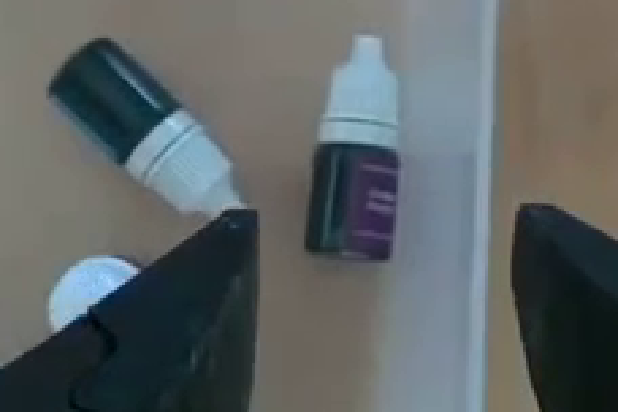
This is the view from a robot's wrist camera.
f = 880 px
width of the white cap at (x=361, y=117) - 1.5 centimeters.
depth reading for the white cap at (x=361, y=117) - 19.0 centimeters.
